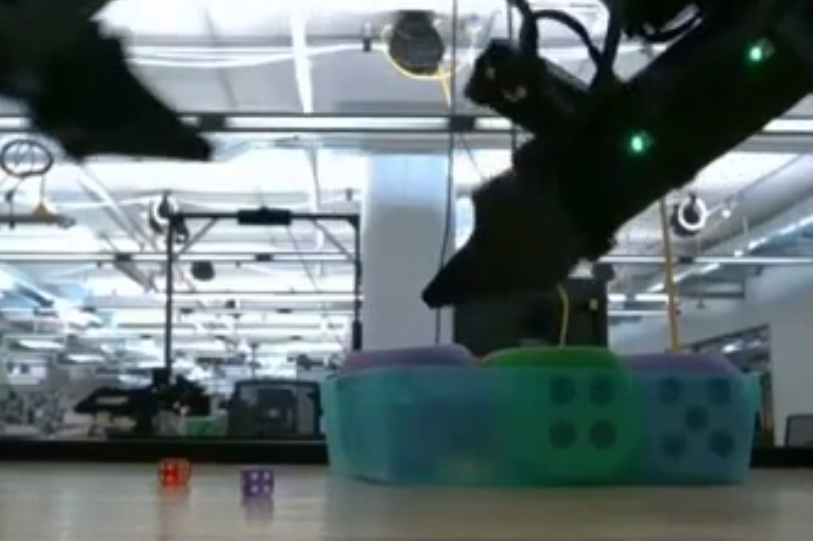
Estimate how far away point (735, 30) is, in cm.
33.6
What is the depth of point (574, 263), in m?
0.349
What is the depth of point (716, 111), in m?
0.348
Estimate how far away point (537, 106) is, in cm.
37.4
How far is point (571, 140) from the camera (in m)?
0.383
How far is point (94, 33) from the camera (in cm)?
40.7
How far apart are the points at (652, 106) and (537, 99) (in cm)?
5.1
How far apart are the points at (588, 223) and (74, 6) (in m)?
0.257
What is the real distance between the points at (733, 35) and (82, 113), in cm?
30.4
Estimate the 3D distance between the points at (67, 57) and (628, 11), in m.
0.268
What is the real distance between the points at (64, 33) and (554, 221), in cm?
22.7
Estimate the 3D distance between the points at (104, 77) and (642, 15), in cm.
26.5
